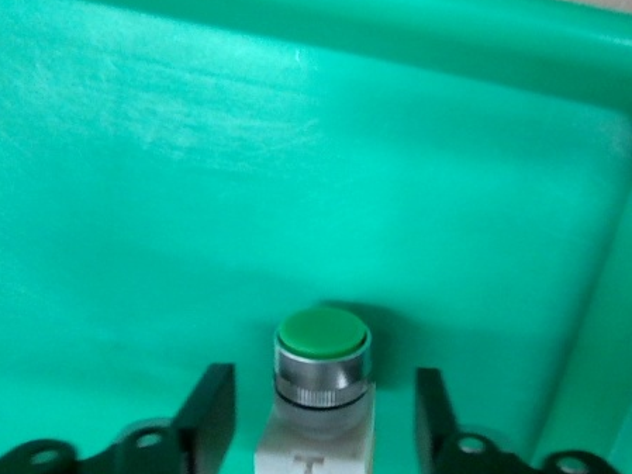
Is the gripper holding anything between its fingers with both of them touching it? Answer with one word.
No

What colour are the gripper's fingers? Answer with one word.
Black

Give me the range from the camera to the tray floor at column 114, row 148. Answer in centimeters. Return JSON.
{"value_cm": 16.7}

Please determine how far apart pixel column 323, row 471 and the green cap at column 320, row 350 are. Answer in centimeters. Return JSON.
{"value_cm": 3.3}

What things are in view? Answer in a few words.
Push button, tray, gripper fingers

